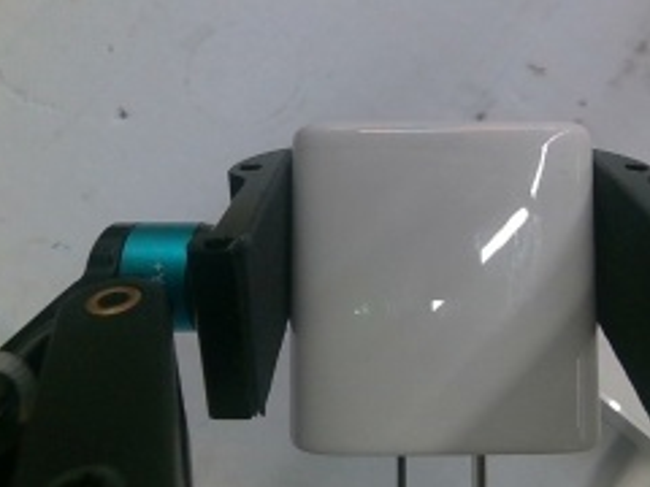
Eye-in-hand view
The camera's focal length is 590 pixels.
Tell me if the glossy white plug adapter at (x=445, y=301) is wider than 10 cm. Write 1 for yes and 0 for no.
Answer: 0
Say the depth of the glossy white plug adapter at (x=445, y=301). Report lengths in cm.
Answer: Estimated at 9.3 cm.
